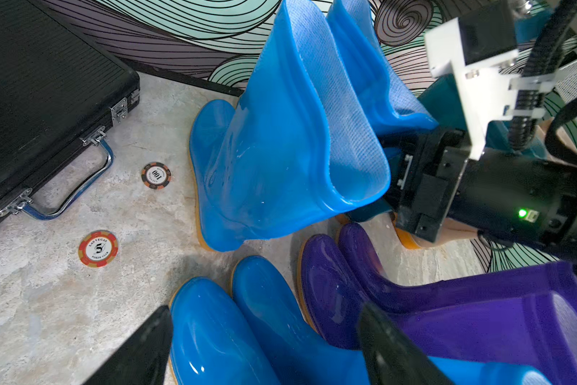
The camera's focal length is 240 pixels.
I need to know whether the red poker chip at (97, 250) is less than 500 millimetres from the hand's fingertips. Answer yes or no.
Yes
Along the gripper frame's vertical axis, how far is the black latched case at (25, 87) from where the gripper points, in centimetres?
4.7 centimetres up
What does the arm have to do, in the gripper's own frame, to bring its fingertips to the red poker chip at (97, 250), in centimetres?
20.4 centimetres left, 12.1 centimetres down and 15.9 centimetres forward
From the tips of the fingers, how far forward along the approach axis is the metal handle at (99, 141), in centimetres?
24.1 centimetres
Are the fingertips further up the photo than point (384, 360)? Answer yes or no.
Yes
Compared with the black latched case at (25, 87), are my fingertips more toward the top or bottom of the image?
Bottom
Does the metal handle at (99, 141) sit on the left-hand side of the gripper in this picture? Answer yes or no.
Yes
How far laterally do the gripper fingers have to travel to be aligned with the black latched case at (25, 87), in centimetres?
27.3 centimetres left
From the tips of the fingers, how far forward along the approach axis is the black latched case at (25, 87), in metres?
0.224 metres
